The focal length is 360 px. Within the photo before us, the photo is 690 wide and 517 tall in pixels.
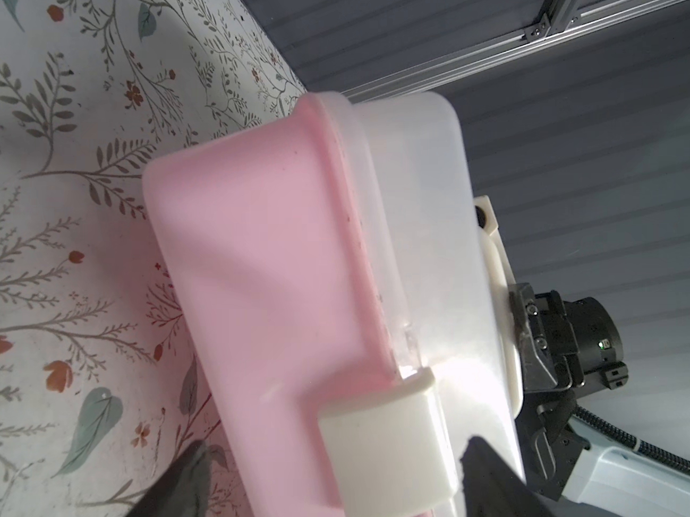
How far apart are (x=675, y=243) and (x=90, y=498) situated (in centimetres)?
83.6

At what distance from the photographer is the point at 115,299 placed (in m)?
0.169

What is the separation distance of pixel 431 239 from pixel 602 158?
68.7 centimetres

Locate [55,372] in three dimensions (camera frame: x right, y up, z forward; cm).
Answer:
(-11.4, -4.2, 13.8)

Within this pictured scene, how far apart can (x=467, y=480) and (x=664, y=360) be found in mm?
757

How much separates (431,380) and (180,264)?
99mm

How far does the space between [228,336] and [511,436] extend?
131 mm

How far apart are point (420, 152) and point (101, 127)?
0.535 ft

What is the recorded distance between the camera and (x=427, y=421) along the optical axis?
0.132 meters

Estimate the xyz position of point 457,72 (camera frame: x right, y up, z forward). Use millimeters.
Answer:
(221, 343, 708)

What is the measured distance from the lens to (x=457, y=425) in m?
0.152

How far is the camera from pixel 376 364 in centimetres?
13.6

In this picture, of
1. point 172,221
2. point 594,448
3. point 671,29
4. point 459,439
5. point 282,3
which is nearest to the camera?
point 172,221

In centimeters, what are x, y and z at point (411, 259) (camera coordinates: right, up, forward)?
(2.6, 0.0, 14.1)

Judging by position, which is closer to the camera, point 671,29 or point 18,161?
point 18,161

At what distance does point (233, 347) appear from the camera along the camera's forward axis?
131 millimetres

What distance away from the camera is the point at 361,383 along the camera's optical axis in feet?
0.448

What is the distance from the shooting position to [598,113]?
65.7cm

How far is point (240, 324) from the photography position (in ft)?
0.426

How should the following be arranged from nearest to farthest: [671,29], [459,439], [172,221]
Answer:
[172,221]
[459,439]
[671,29]

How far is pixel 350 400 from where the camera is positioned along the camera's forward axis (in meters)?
0.134

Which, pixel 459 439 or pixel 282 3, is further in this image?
pixel 282 3

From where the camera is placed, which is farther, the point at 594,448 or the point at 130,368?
the point at 594,448
